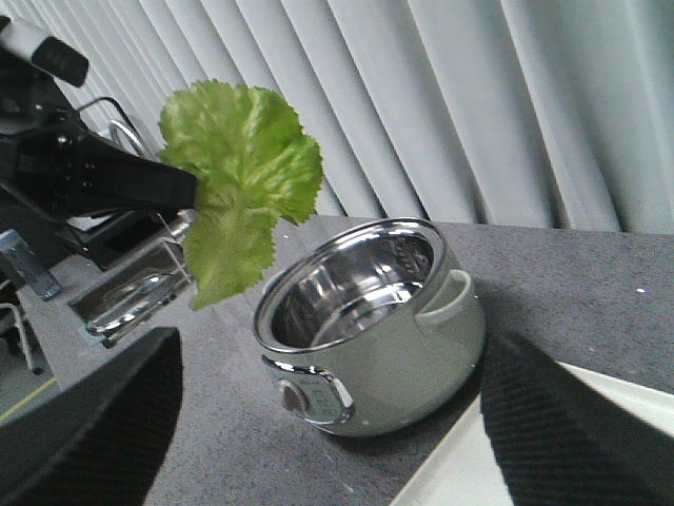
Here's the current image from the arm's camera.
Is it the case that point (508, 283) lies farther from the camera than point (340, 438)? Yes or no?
Yes.

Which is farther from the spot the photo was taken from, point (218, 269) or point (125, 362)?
point (218, 269)

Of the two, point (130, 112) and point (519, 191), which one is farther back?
point (130, 112)

